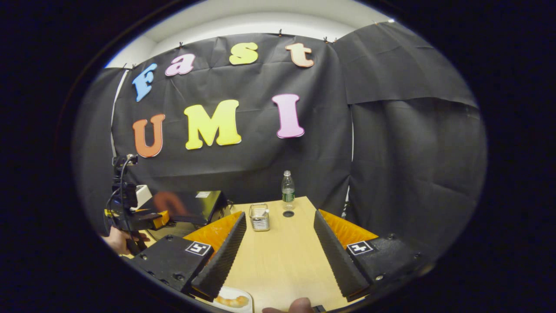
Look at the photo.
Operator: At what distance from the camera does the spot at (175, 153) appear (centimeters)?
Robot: 69 centimeters
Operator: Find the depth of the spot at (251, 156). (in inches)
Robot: 31 inches
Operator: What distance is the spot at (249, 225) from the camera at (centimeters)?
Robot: 53 centimeters
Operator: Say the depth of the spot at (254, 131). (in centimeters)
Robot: 79 centimeters
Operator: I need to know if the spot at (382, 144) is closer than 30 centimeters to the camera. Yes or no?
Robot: no
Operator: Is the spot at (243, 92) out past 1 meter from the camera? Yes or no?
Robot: no
